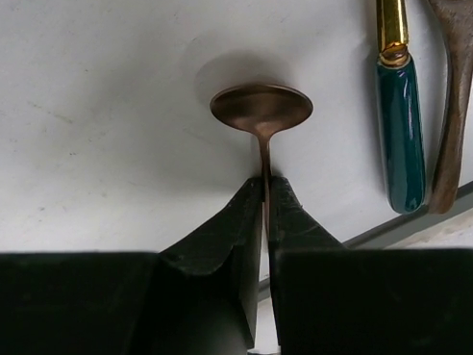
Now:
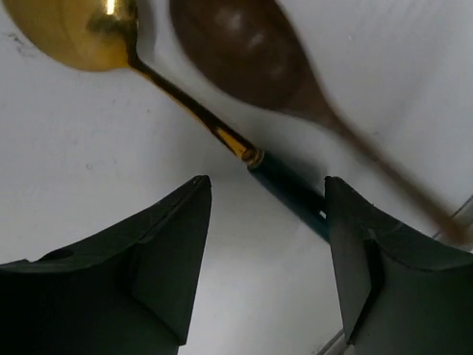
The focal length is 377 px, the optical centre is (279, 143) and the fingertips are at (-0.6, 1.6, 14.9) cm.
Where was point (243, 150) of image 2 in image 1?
[391, 43]
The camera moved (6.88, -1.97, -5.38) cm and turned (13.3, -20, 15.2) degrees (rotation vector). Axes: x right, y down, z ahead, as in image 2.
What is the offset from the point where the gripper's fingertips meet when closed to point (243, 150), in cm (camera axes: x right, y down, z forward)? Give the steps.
In image 1: (391, 43)
Lens distortion: small
Without the rotation = (391, 43) rotated by (-13.3, 20, -15.2) degrees = (522, 76)
Shift in x = 522 − 243 = 279 px
Pixels from centre = 522 − 279 = 243 px
Depth = (focal length × move right − pixels from centre × move ahead) ÷ shift = (377 × 6.88 − 243 × (-5.38)) ÷ 279 = (2593.76 − (-1307.34)) ÷ 279 = 3901.1 ÷ 279 = 14.0 cm
Right of the camera = (x − centre x) × depth ÷ focal length = (243 − 279) × 14.0 ÷ 377 = -1.3 cm
Down from the camera = (y − centre y) × depth ÷ focal length = (150 − 143) × 14.0 ÷ 377 = 0.3 cm
Offset = (right, down, depth) − fingertips = (-1.3, 0.3, 14.0) − (-0.6, 1.6, 14.9) = (-0.7, -1.3, -0.9) cm
Would closing now pinch that exact spot? maybe
